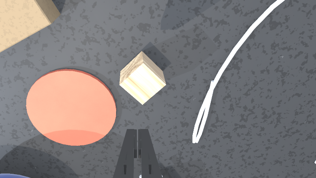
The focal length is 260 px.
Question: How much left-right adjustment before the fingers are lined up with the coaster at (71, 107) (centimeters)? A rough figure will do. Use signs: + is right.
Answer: -7

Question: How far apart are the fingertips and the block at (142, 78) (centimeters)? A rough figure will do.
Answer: 8

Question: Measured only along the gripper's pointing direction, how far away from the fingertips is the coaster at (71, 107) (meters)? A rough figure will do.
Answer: 0.10

